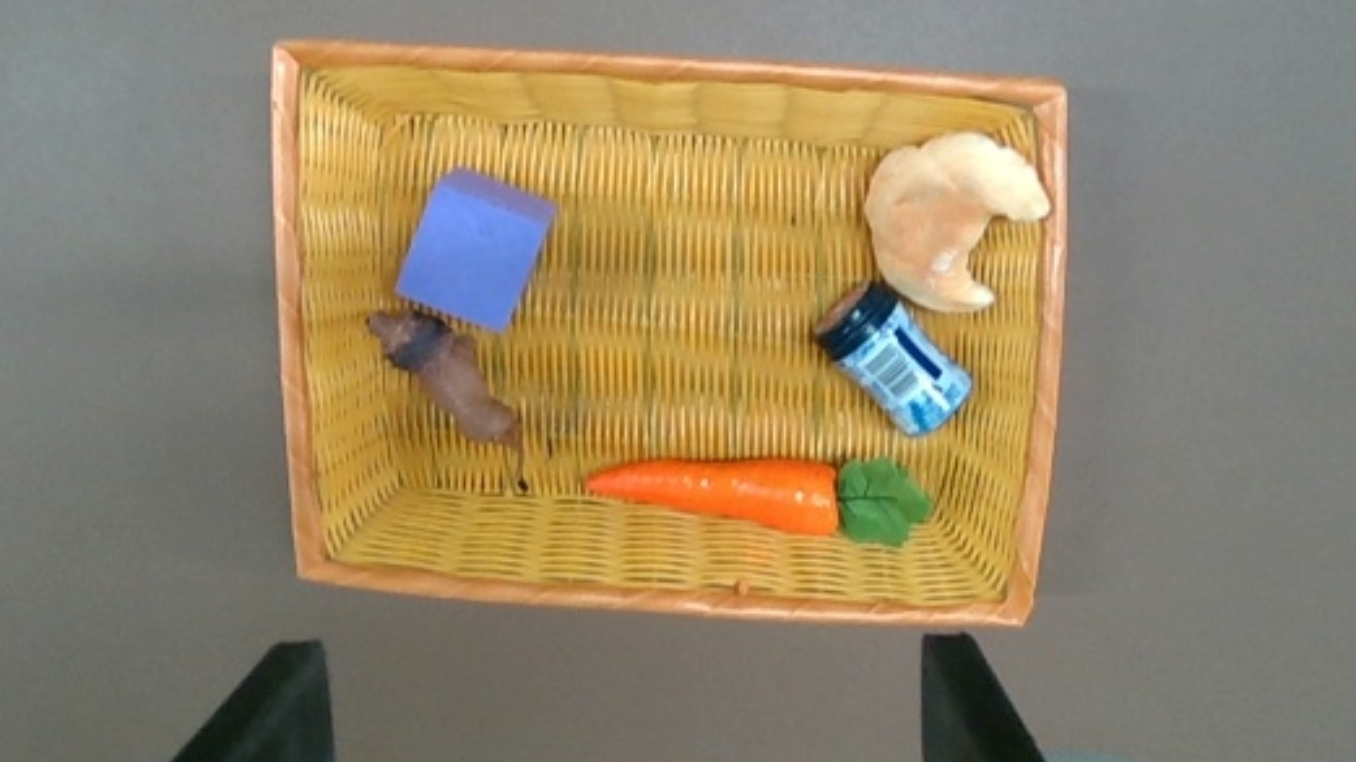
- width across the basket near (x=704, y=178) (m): 0.39
